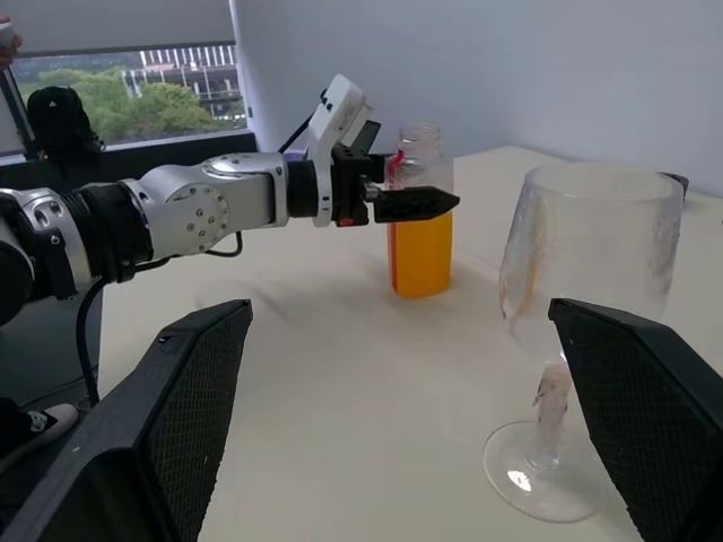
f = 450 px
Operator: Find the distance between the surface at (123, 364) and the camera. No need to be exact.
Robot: 36 cm
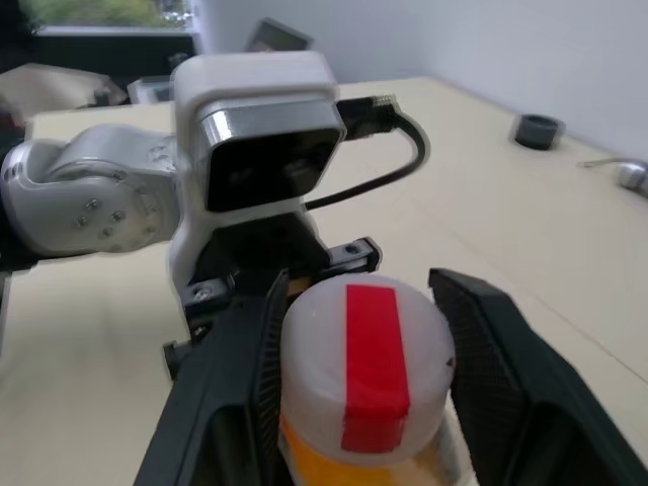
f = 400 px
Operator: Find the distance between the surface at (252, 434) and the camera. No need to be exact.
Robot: 6 cm
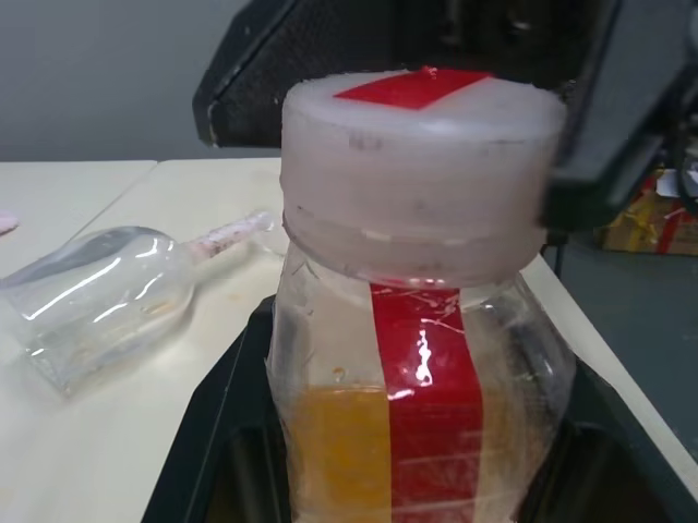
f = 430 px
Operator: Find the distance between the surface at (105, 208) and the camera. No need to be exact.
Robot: 42 cm
